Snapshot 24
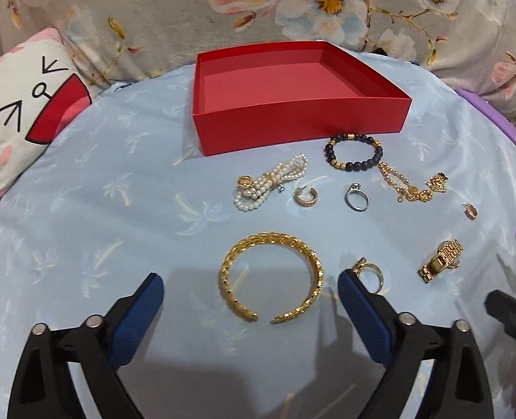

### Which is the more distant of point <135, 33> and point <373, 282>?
point <135, 33>

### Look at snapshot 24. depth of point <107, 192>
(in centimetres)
19.1 centimetres

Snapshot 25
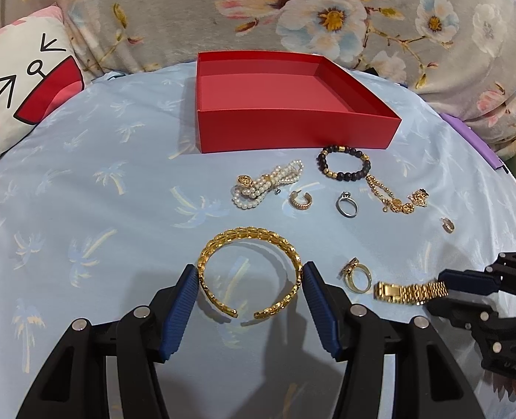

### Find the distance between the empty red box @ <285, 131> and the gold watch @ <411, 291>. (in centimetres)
18.2 centimetres

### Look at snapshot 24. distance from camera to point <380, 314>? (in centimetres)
7.2 centimetres

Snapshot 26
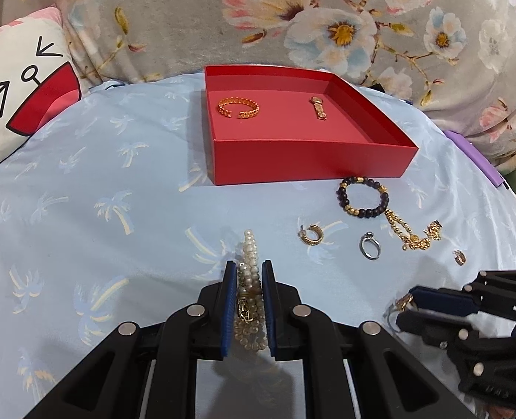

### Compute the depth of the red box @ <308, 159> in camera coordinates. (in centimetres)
20.0 centimetres

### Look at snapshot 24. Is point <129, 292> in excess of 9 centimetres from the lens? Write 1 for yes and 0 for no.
1

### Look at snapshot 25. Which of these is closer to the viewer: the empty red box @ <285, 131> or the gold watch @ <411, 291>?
the gold watch

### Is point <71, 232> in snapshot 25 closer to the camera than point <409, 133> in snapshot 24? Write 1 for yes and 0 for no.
1

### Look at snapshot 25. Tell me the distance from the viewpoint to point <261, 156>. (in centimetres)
22.1 centimetres

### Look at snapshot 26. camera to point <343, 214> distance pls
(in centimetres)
19.7 centimetres

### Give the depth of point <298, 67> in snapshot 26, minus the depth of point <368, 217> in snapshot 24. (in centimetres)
29.6 centimetres

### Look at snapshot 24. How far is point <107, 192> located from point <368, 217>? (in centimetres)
23.7 centimetres

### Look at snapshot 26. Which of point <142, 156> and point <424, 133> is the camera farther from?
point <424, 133>

